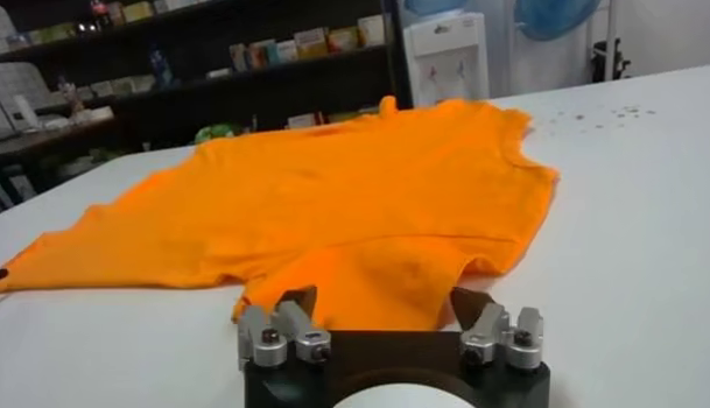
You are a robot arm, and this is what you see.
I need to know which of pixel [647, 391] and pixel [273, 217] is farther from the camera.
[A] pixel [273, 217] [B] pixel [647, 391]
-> A
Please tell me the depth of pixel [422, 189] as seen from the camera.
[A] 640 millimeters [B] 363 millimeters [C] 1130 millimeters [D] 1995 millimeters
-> B
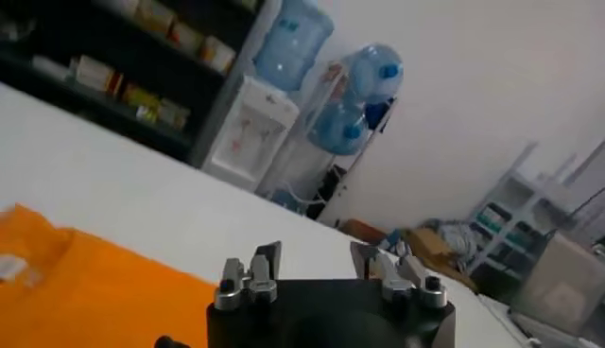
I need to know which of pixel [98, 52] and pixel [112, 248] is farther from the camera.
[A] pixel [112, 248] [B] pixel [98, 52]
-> B
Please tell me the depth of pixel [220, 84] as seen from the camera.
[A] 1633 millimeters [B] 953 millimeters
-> A
